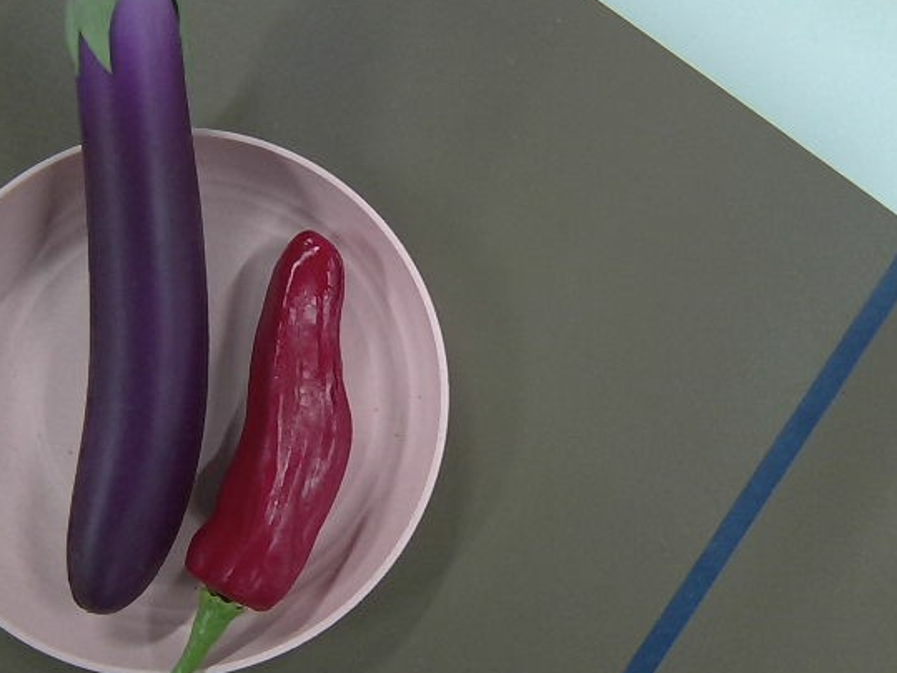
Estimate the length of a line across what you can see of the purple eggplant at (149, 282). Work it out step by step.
True span ≈ 3.7 cm
Opposite edges: (90, 282), (205, 282)
Span in the image = 205 - 90 = 115 px
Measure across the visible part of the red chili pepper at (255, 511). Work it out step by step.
True span ≈ 14.6 cm
Opposite edges: (194, 670), (344, 281)
Span in the image = √((344 - 194)² + (670 - 281)²) = 417 px
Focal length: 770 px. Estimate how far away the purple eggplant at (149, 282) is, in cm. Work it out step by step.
Depth = focal length × true span / span in the image = 770 × 3.7 / 115 = 24.8 cm
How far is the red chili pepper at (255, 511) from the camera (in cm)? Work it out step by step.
Depth = focal length × true span / span in the image = 770 × 14.6 / 417 = 27.0 cm
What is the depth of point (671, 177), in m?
0.322
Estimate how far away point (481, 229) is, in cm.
31.7
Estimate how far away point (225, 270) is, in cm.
30.7
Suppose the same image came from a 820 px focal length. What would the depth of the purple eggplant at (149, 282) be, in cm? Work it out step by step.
Depth = focal length × true span / span in the image = 820 × 3.7 / 115 = 26.4 cm
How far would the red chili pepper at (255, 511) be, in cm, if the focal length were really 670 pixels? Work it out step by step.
Depth = focal length × true span / span in the image = 670 × 14.6 / 417 = 23.5 cm
